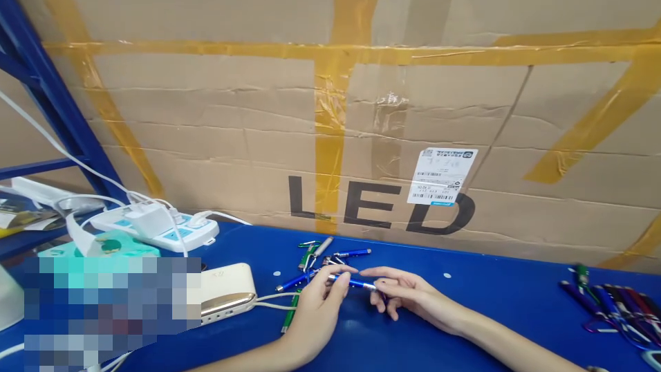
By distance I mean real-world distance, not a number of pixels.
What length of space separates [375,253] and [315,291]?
0.587ft

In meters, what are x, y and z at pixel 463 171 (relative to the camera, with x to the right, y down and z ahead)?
(0.201, -0.030, 0.327)

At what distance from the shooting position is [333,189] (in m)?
0.397

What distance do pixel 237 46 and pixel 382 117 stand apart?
8.88 inches

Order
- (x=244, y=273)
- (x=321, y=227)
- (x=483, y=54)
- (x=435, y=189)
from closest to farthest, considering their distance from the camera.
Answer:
1. (x=483, y=54)
2. (x=244, y=273)
3. (x=435, y=189)
4. (x=321, y=227)

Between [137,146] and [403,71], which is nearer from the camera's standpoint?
[403,71]

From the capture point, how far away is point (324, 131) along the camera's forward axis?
0.335m

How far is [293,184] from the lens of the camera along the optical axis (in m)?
0.409

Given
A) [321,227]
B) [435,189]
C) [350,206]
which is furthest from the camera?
[321,227]

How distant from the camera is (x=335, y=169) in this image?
37.2 cm

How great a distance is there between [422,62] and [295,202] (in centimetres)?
34.0

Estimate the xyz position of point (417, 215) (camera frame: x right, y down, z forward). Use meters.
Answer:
(0.159, 0.073, 0.392)

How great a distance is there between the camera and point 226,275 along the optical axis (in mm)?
302

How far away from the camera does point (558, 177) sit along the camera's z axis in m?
0.307

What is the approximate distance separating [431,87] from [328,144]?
165mm

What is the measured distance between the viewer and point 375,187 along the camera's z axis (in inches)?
14.86

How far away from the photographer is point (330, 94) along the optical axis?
0.303m

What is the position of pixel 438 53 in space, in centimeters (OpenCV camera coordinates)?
(12.7, -20.5, 26.2)

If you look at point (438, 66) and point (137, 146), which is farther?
point (137, 146)

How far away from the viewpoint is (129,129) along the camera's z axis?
0.397 meters

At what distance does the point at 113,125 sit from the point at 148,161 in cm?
8.9

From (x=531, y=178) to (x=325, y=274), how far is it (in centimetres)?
34.6
